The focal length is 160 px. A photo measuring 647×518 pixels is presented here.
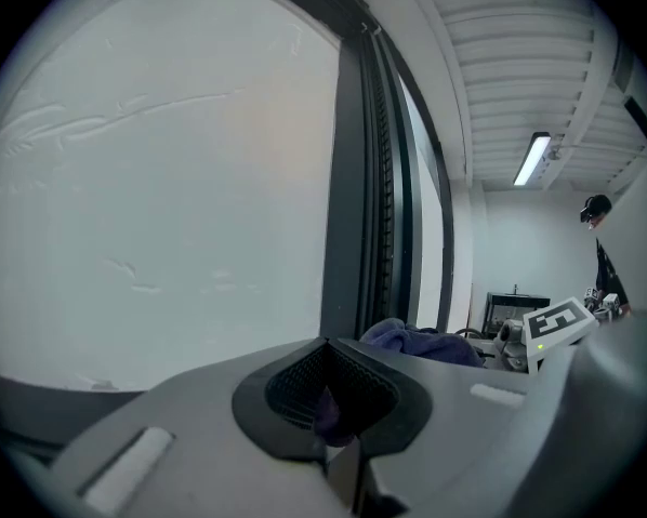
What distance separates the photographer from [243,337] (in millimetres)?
134

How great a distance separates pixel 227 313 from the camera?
0.410 ft

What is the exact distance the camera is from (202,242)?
4.39 inches

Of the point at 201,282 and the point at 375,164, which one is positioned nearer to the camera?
the point at 201,282

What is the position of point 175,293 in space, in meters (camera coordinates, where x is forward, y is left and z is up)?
(0.096, 0.110, -0.025)

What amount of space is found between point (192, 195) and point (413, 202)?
0.230 m

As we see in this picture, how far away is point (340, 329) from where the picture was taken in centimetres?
17.8

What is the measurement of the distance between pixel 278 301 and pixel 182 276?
0.091 meters

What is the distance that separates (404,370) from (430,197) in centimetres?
122.0

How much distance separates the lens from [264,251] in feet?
0.496

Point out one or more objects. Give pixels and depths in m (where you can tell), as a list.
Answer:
- cloth [418, 341]
- post [358, 206]: 0.178 m

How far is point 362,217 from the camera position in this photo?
0.567 feet

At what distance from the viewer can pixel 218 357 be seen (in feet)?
0.378

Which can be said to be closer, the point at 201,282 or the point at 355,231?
the point at 201,282

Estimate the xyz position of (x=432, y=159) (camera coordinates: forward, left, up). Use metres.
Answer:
(1.429, -1.178, 1.090)

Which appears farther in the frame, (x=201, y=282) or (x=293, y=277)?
(x=293, y=277)

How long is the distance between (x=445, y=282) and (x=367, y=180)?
71.68 inches

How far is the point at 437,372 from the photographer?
58 mm
